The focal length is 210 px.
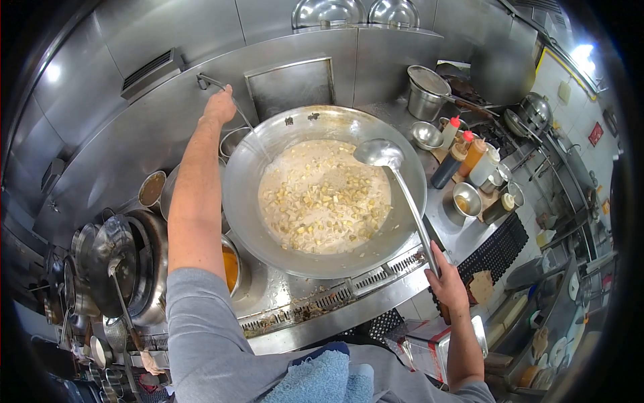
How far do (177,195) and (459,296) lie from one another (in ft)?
1.77

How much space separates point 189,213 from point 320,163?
0.48 metres

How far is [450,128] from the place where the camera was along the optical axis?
0.71 meters

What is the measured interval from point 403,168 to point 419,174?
0.07m

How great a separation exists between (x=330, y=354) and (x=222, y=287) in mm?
148

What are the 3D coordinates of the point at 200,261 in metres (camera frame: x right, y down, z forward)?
(-0.131, 0.068, 0.210)

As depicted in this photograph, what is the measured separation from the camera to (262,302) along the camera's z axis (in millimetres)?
631

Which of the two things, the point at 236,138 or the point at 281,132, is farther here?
the point at 236,138

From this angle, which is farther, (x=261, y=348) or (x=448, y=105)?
(x=448, y=105)

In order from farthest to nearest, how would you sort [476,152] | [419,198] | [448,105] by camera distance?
[448,105] > [476,152] > [419,198]

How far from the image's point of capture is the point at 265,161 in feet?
2.15

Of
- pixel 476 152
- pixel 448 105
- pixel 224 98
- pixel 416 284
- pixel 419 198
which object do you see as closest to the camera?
pixel 224 98

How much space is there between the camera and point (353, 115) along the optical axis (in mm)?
642

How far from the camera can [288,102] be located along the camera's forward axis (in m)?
0.78

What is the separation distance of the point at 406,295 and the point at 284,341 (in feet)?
1.32

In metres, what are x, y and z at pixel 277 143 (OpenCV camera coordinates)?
(-0.117, -0.202, 0.661)

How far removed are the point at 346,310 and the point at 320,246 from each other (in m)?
0.23

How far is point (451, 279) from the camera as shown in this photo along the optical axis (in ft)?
1.10

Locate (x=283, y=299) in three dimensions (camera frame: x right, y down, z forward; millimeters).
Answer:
(-99, 322, 638)

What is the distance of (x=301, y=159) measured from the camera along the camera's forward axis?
0.66 metres

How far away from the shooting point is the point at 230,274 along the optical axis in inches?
24.55

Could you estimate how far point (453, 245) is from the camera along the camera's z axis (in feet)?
1.99

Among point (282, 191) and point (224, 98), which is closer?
point (224, 98)
